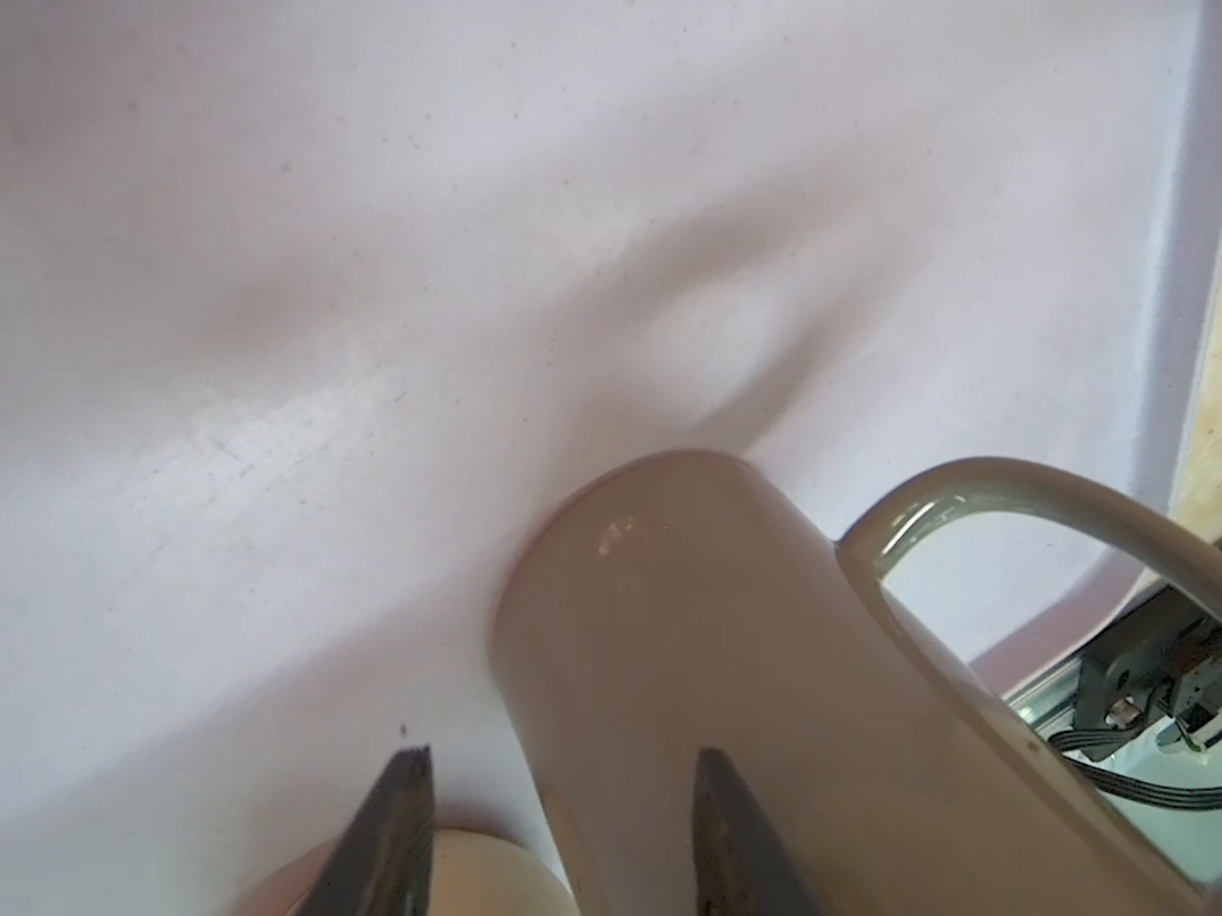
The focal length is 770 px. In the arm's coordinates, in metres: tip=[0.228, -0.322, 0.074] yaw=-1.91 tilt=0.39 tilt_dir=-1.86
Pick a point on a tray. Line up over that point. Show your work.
Tray: at (611, 73)
Where the gripper would land: (429, 502)
Gap right in the image ≈ 0.033 m
Gap up in the image ≈ 0.071 m
Image right, in the arm's axes = (cos(yaw), sin(yaw)) = (cos(-1.91), sin(-1.91)) = (-0.333, -0.943)
Image up, in the arm's axes = (-sin(yaw), cos(yaw)) = (0.943, -0.333)
Move = gap right × image right + gap up × image up = 0.033 × (-0.333, -0.943) + 0.071 × (0.943, -0.333) = (0.056, -0.055) m
Target = tip + move = (0.228, -0.322) + (0.056, -0.055) = (0.284, -0.377) m
Length of the move = √(0.056² + (-0.055)²) = 0.078 m
Lined up before the move (within 0.02 m)? 0.078 ≥ 0.02, so no
